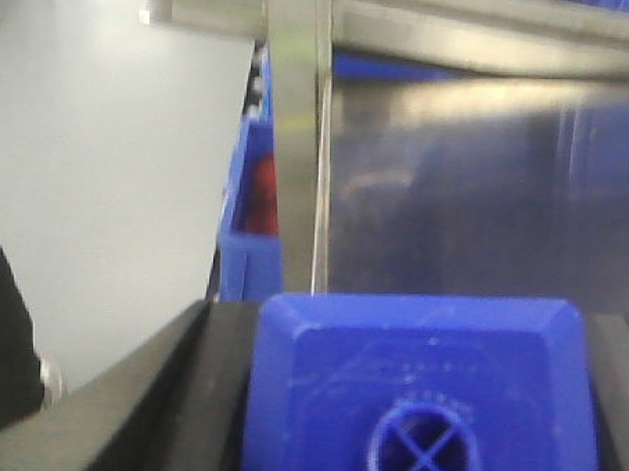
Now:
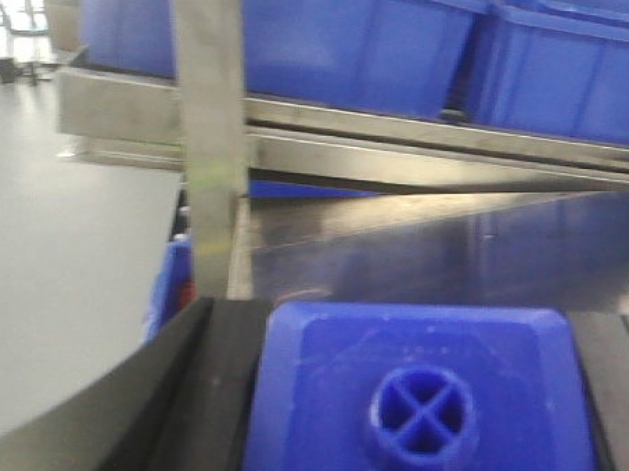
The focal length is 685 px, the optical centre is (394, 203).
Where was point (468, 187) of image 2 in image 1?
[571, 75]
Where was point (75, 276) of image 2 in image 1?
[149, 141]
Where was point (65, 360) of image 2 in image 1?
[141, 223]
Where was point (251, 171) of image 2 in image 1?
[336, 44]
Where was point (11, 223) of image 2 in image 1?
[87, 84]
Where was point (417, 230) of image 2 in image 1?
[512, 120]
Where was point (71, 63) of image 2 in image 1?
out of view
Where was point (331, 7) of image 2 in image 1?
out of view
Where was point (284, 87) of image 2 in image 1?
out of view
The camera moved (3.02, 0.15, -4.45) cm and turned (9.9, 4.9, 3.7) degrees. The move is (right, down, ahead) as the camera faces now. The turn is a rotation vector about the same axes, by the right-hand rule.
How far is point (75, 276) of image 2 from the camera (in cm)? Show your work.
Match in image 1: (149, 141)
Lens distortion: small
Without the rotation = (149, 141) rotated by (-9.9, -4.9, -3.7) degrees = (80, 278)
Shift in x = 80 - 75 = 5 px, too small to triangulate
Depth ≈ 187.9 cm
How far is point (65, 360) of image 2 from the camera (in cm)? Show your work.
Match in image 1: (141, 223)
Lens distortion: small
Without the rotation = (141, 223) rotated by (-9.9, -4.9, -3.7) degrees = (71, 366)
Shift in x = 71 - 65 = 6 px, too small to triangulate
Depth ≈ 156.6 cm
